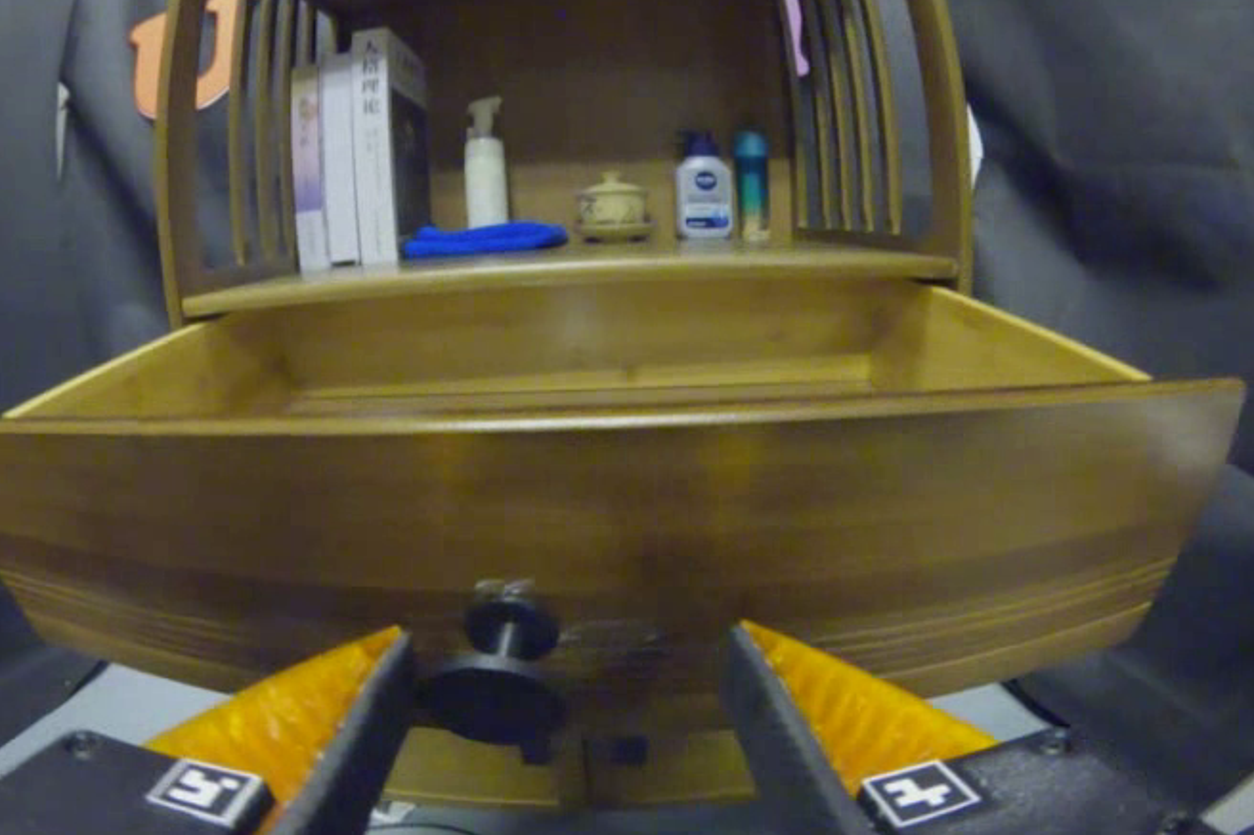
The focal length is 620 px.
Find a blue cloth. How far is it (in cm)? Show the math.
Position in the image: (501, 237)
Opposite edges: (403, 243), (565, 233)
Size in pixels = sqrt((565 - 403)^2 + (243 - 233)^2) = 162 px
Physical size ≈ 15.5 cm
Depth = focal length * physical size / size in pixels = 620 * 15.5 / 162 = 59.3 cm
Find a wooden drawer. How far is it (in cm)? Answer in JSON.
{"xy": [824, 457], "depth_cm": 14.6}
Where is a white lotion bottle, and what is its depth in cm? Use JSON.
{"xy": [484, 151], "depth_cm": 61.3}
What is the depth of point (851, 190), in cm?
51.0
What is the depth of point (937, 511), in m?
0.151
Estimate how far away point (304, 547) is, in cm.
16.0
